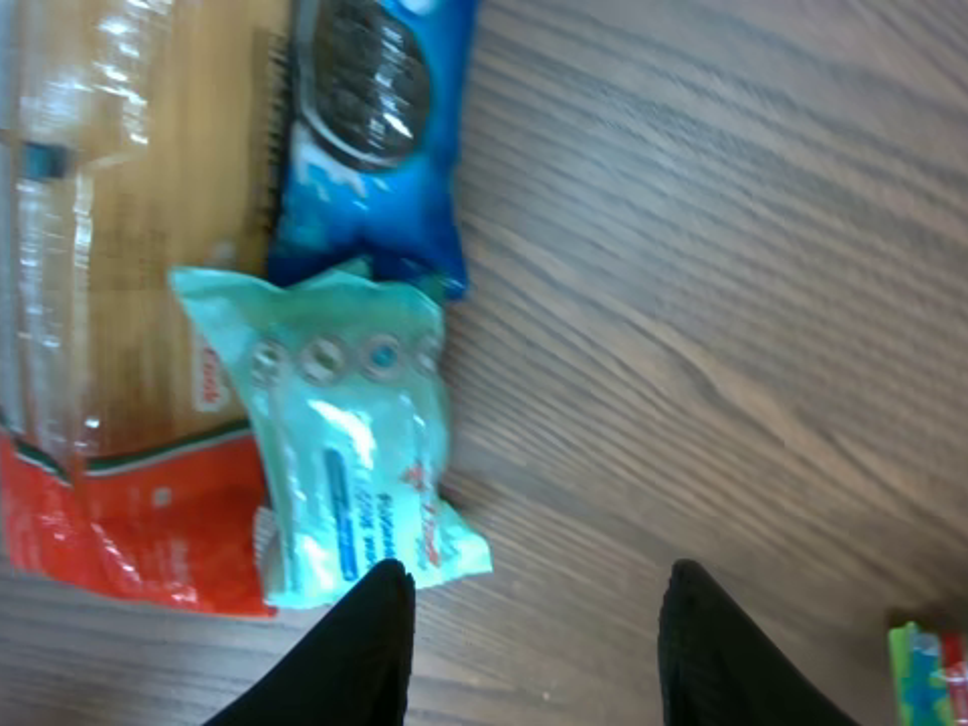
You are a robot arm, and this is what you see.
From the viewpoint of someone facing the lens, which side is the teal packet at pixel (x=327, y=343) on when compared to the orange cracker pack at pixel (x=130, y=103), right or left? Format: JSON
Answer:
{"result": "left"}
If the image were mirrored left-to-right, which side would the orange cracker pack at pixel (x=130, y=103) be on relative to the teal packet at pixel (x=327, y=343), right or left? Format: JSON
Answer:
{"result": "right"}
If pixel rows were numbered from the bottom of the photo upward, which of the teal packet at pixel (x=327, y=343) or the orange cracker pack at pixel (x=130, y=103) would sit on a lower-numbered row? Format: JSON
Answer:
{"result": "the teal packet"}
